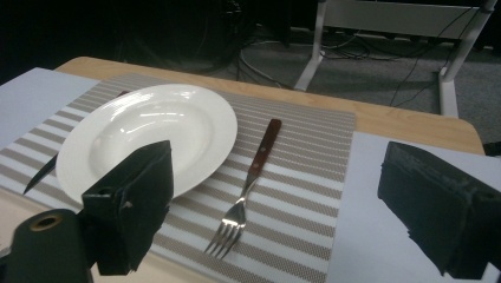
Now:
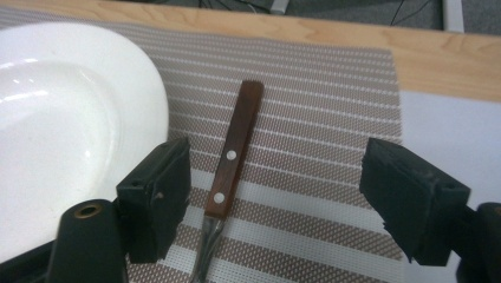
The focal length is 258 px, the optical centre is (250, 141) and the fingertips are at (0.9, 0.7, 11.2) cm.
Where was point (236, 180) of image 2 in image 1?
[263, 162]
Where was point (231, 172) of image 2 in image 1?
[261, 157]
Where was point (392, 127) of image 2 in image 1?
[346, 146]
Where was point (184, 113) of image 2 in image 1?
[239, 132]
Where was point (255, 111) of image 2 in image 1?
[276, 133]
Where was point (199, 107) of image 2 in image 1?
[247, 130]
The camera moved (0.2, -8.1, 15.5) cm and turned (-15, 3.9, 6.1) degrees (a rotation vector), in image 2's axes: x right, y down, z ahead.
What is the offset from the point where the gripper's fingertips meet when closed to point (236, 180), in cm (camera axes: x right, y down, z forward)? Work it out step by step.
Match in image 1: (263, 162)
Lens distortion: small
With the camera's turn undone = (263, 162) rotated by (15, -3.9, -6.1) degrees = (244, 93)
Disparity in y = 93 - 180 = -87 px
Pixels from centre = 93 - 141 = -48 px
Depth = (focal length * move down - pixels from centre * move ahead) / disparity = (258 * (-8.1) - (-48) * 15.5) / (-87) = (-2089.8 - (-744)) / (-87) = -1345.8 / (-87) = 15.5 cm
Right of the camera = (x - centre x) * depth / focal length = (236 - 250) * 15.5 / 258 = -0.8 cm
Down from the camera = (y - centre y) * depth / focal length = (180 - 141) * 15.5 / 258 = 2.3 cm
Offset = (right, down, depth) - fingertips = (-0.8, 2.3, 15.5) - (0.9, 0.7, 11.2) = (-1.7, 1.6, 4.3) cm
Would the fingertips close on that exact spot? no
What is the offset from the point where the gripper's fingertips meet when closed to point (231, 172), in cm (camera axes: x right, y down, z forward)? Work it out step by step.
Match in image 1: (261, 157)
Lens distortion: small
With the camera's turn undone = (261, 157) rotated by (15, -3.9, -6.1) degrees = (241, 89)
Disparity in y = 89 - 172 = -83 px
Pixels from centre = 89 - 141 = -52 px
Depth = (focal length * move down - pixels from centre * move ahead) / disparity = (258 * (-8.1) - (-52) * 15.5) / (-83) = (-2089.8 - (-806)) / (-83) = -1283.8 / (-83) = 15.5 cm
Right of the camera = (x - centre x) * depth / focal length = (231 - 250) * 15.5 / 258 = -1.1 cm
Down from the camera = (y - centre y) * depth / focal length = (172 - 141) * 15.5 / 258 = 1.9 cm
Offset = (right, down, depth) - fingertips = (-1.1, 1.9, 15.5) - (0.9, 0.7, 11.2) = (-2.0, 1.2, 4.3) cm
Would the fingertips close on that exact spot? no
